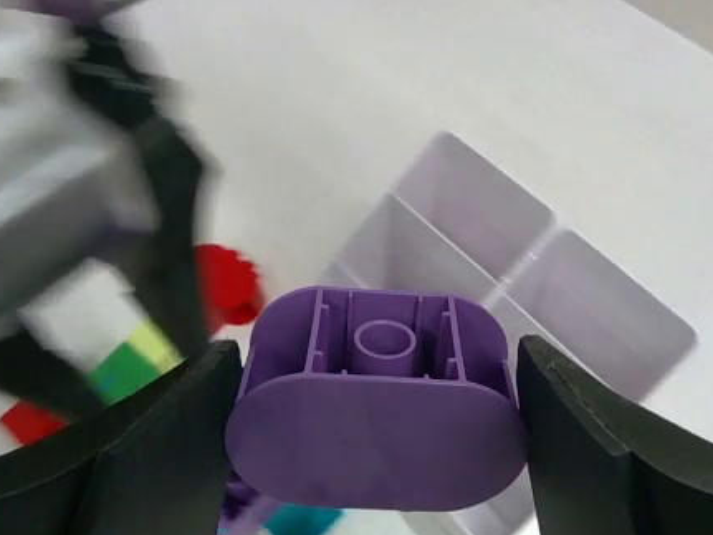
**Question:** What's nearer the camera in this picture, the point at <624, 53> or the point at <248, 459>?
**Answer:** The point at <248, 459>, it seems.

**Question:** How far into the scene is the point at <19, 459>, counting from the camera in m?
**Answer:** 0.087 m.

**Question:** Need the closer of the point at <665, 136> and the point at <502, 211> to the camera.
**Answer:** the point at <502, 211>

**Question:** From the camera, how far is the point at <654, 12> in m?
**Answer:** It's 0.617 m away.

